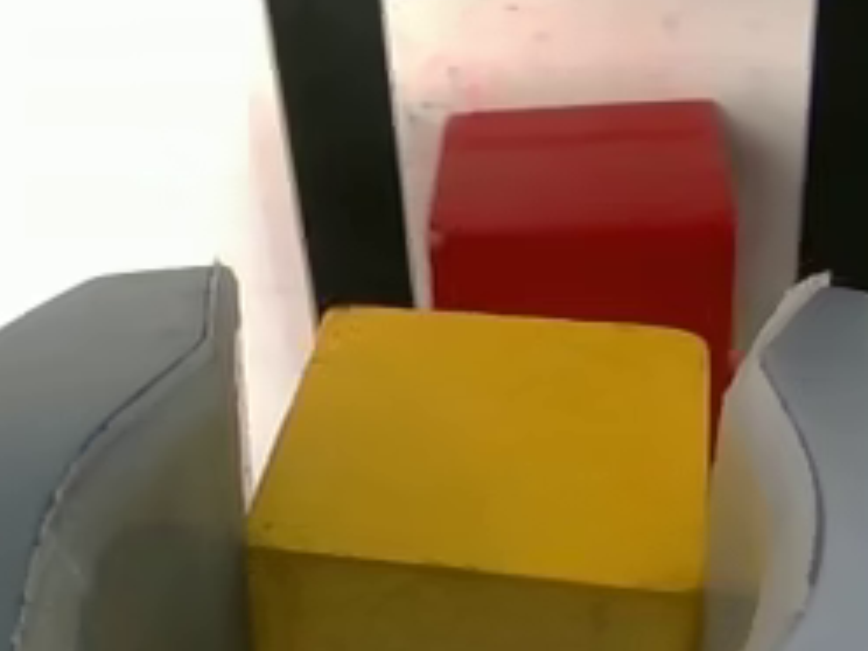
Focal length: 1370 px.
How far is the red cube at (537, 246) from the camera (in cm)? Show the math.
True size ≈ 3.9 cm
Endpoints: (432, 246), (733, 246)
Size in pixels = 733 - 432 = 301 px
Depth = focal length * true size / size in pixels = 1370 * 3.9 / 301 = 17.8 cm
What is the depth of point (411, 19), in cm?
20.6
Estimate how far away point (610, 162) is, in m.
0.193
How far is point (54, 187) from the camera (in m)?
0.236
